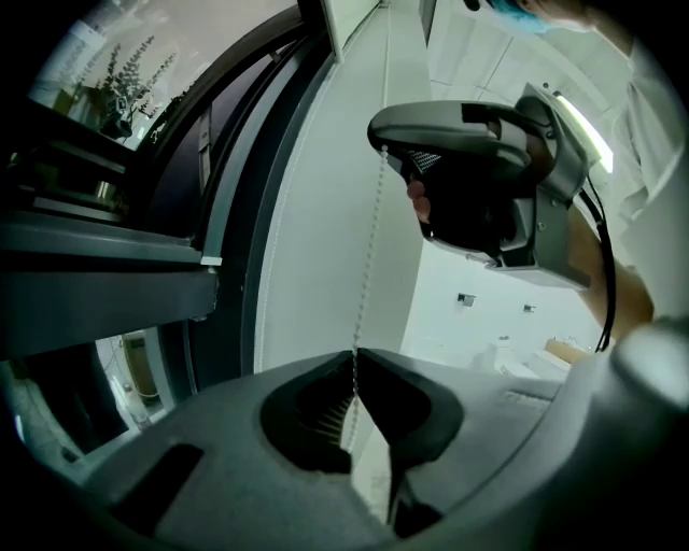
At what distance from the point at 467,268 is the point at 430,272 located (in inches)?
18.61

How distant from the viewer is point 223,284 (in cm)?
20.0

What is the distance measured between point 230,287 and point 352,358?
20.0 centimetres

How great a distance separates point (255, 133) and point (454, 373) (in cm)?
33.8

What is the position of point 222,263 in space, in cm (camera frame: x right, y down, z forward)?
(-18.0, -1.7, 19.9)

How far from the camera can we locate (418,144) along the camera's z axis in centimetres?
8.9

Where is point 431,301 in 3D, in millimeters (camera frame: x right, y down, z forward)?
(922, 302, 1671)

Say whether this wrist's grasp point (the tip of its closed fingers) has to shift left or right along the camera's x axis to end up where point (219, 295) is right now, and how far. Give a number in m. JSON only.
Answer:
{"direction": "left", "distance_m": 0.197}

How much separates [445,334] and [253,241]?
2.047 m

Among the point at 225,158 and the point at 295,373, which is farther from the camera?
the point at 225,158

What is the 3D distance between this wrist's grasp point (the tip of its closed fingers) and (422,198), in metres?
0.123

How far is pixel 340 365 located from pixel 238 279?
192 mm

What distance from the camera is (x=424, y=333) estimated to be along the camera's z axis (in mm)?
1683

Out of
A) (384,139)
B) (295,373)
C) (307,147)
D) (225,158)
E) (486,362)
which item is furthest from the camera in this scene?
(486,362)

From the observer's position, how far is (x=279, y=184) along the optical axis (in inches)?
8.68

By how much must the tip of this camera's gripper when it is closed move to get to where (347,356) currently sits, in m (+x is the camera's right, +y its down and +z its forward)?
(-0.008, -0.002, -0.015)

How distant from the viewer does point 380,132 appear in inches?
3.58

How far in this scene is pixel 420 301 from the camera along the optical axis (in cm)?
168.3

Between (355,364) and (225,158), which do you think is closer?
(355,364)

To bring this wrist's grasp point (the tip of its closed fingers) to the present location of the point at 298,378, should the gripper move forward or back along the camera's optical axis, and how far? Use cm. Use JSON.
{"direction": "back", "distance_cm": 4.2}

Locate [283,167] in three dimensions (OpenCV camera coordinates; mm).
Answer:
(-100, -169, 217)

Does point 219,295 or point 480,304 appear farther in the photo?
point 480,304

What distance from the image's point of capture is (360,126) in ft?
0.733

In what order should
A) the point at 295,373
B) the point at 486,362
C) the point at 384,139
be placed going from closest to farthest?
1. the point at 295,373
2. the point at 384,139
3. the point at 486,362

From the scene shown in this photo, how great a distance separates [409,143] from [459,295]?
1.975 m

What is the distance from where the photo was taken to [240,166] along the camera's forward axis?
0.176 m

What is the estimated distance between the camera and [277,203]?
0.739 ft
